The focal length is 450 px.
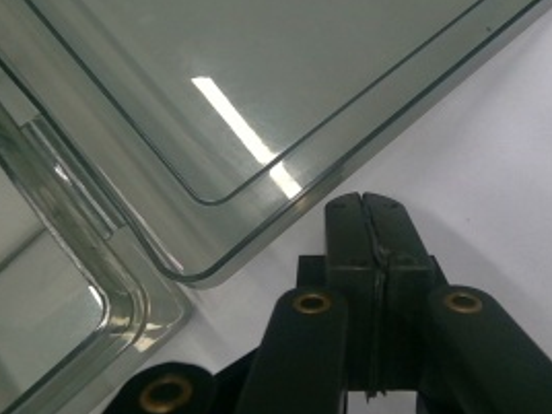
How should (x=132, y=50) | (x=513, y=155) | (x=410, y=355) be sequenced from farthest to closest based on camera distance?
(x=132, y=50)
(x=513, y=155)
(x=410, y=355)

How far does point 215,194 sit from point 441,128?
62 mm

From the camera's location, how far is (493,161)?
108mm

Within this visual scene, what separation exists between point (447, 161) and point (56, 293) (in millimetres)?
107

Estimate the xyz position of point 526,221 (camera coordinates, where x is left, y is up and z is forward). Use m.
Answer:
(-0.061, -0.004, 0.104)

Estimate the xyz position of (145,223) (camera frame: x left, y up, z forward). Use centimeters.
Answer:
(3.4, -0.4, 12.1)

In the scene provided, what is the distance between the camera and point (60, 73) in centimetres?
13.7

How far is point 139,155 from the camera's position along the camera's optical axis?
0.414ft

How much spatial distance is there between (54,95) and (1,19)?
0.03 m

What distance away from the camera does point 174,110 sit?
5.04 inches

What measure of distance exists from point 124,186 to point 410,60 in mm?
85

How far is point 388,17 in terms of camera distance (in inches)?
4.83

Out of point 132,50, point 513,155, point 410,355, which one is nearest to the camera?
point 410,355

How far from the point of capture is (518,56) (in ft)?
0.37

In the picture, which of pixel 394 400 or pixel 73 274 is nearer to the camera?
pixel 394 400

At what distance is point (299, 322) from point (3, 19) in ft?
0.45

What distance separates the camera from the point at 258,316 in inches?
4.42

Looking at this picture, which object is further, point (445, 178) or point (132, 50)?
point (132, 50)

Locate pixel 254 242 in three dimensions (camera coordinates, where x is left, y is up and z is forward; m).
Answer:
(0.005, -0.009, 0.116)

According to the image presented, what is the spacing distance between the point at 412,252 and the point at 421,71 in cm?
6.2

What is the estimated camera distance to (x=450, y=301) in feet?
0.23

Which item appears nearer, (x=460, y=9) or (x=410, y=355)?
(x=410, y=355)

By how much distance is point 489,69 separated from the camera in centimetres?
11.4
